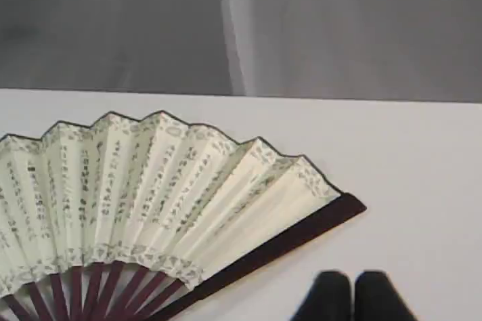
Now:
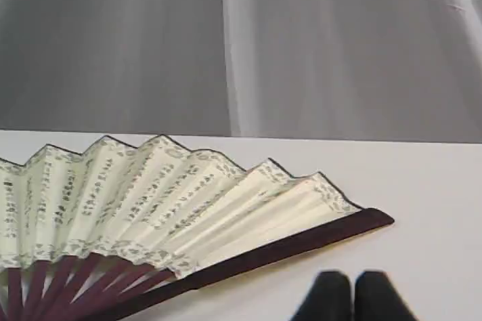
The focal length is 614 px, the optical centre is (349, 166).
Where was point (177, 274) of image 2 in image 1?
[187, 284]
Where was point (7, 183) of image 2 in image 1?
[30, 169]
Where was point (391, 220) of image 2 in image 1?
[364, 208]
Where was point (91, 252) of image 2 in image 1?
[114, 259]
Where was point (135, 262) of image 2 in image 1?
[152, 268]
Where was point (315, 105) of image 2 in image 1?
out of view
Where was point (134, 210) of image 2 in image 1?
[145, 208]
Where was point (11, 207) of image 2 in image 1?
[39, 200]
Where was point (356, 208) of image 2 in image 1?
[335, 191]
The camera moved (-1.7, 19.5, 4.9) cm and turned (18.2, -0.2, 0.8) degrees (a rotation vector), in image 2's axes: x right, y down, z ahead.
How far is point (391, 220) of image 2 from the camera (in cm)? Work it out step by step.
In image 1: (364, 208)
Lens distortion: small
With the camera's turn undone = (364, 208) rotated by (-18.2, 0.2, -0.8) degrees = (369, 415)
Parallax in y = 415 - 220 = 195 px
Pixels from centre = 415 - 166 = 249 px
Depth = (focal length * move down - pixels from centre * move ahead) / parallax = (614 * 19.5 - 249 * 4.9) / 195 = (11973 - 1220.1) / 195 = 10752.9 / 195 = 55.1 cm
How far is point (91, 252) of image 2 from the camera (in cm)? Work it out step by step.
In image 1: (114, 259)
Lens distortion: small
With the camera's turn undone = (114, 259) rotated by (-18.2, 0.2, -0.8) degrees = (94, 480)
Parallax in y = 480 - 252 = 228 px
Pixels from centre = 480 - 166 = 314 px
Depth = (focal length * move down - pixels from centre * move ahead) / parallax = (614 * 19.5 - 314 * 4.9) / 228 = (11973 - 1538.6) / 228 = 10434.4 / 228 = 45.8 cm
